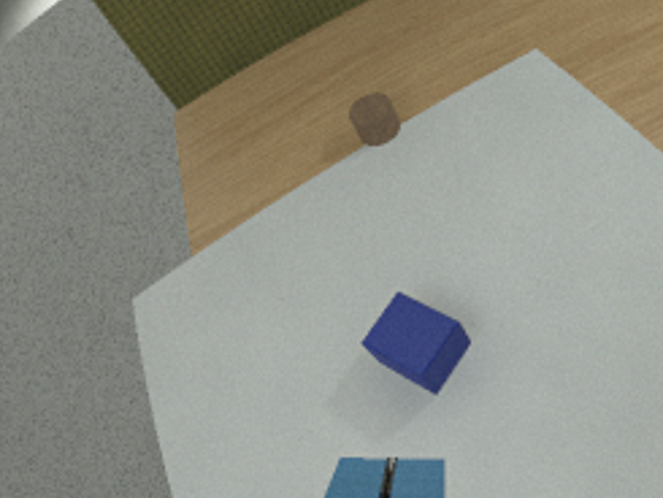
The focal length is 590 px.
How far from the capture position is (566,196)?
396mm

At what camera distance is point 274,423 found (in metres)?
0.398

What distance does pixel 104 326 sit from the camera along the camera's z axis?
157.3cm

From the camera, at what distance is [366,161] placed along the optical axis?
503mm

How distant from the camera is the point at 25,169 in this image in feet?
8.001

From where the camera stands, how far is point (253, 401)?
41.6 centimetres

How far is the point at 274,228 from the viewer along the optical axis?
50.5 cm

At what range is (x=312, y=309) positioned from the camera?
43.8 cm
